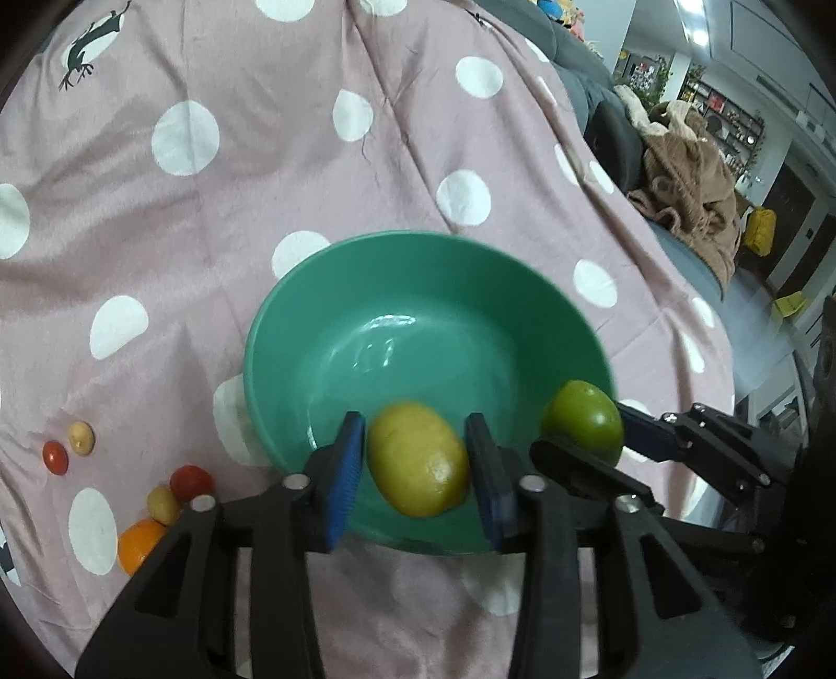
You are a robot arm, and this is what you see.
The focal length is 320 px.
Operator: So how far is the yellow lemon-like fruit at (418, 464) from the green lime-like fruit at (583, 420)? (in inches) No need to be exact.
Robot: Roughly 3 inches in a straight line.
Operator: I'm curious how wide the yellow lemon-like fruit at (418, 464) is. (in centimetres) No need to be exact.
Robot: roughly 3 centimetres
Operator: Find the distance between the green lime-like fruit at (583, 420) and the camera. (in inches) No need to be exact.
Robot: 4 inches or so.
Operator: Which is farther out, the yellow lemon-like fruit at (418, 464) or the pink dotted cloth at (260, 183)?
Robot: My answer is the pink dotted cloth.
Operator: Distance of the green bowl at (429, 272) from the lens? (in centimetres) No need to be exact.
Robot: Close to 25 centimetres.
